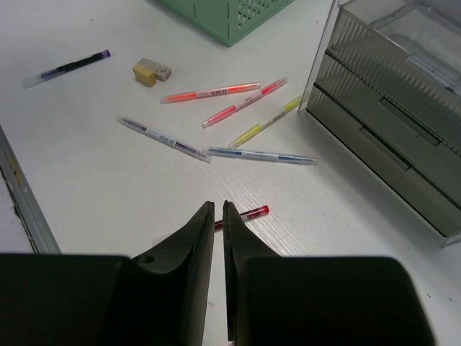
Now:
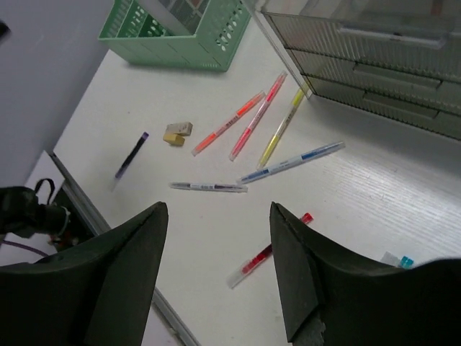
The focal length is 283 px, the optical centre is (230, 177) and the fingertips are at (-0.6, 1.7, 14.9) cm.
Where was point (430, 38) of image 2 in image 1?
out of view
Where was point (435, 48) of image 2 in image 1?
out of view
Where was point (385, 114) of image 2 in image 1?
[358, 153]
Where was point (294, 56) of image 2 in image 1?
[324, 63]
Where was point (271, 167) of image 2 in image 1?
[246, 151]
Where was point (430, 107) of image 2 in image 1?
[408, 161]
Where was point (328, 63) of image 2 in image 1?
[352, 85]
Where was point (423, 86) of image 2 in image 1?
[426, 140]
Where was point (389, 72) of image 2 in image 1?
[406, 118]
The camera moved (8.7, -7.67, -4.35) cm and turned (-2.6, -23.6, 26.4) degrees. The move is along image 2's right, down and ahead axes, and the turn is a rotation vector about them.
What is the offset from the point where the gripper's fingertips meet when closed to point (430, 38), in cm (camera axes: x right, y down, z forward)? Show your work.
Same point in image 1: out of view, so can't triangulate
Depth ≈ 17.2 cm
Right of the camera ≈ 12.3 cm
Down from the camera ≈ -8.6 cm
Offset = (right, down, depth) − fingertips = (12.3, -8.6, 17.2) − (-0.6, 1.7, 14.9) = (12.9, -10.3, 2.3) cm
Between the fingers? no
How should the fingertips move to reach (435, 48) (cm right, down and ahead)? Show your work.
Same point in image 1: out of view, so can't triangulate
Depth ≈ 17.4 cm
Right of the camera ≈ 12.8 cm
Down from the camera ≈ -8.0 cm
Offset = (right, down, depth) − fingertips = (12.8, -8.0, 17.4) − (-0.6, 1.7, 14.9) = (13.4, -9.7, 2.5) cm
Between the fingers? no
